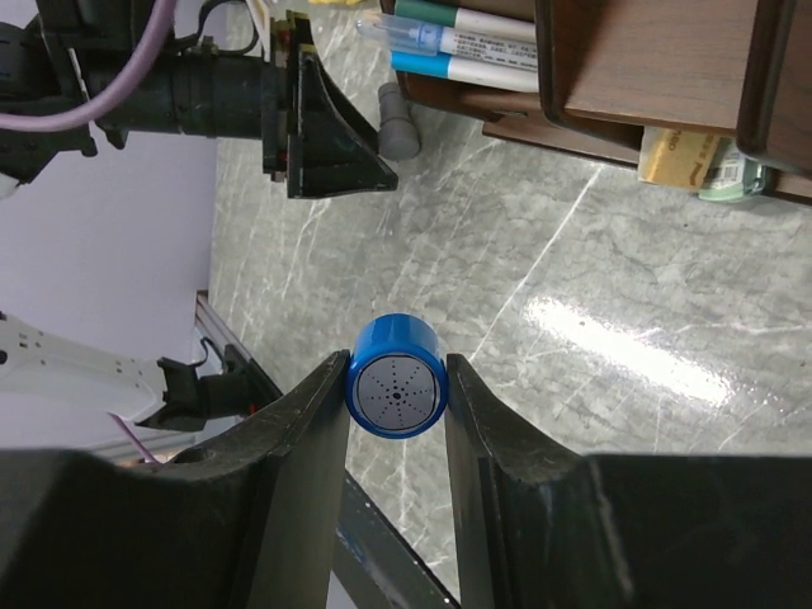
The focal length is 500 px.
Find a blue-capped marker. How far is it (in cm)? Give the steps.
Pixel: (396, 379)
Edge pixels: (348, 376), (447, 376)
Size in the image = 447 − 348 = 99 px
Actual size ≈ 2.5 cm
Distance from the camera = focal length × actual size / size in the image = 500 × 2.5 / 99 = 12.6 cm
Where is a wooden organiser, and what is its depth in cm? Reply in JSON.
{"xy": [708, 66], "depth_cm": 15.5}
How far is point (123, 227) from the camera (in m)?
0.814
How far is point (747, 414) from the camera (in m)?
0.227
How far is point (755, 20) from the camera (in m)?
0.130
